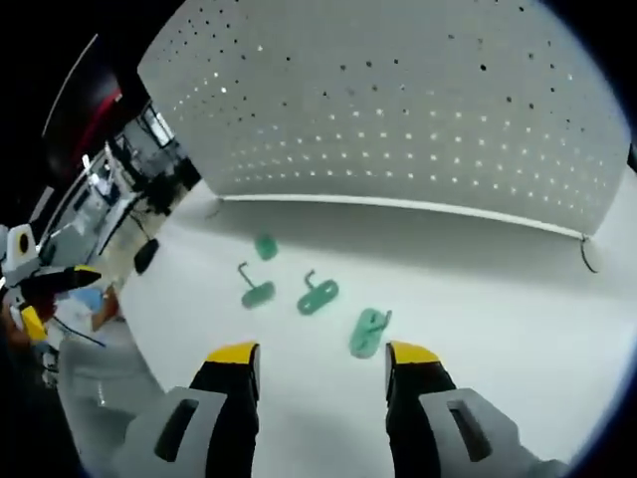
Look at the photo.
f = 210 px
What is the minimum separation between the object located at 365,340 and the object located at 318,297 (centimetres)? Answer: 3
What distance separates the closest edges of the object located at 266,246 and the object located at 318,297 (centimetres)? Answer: 6
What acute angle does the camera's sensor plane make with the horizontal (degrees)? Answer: 44
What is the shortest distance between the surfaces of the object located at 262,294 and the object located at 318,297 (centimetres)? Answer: 4
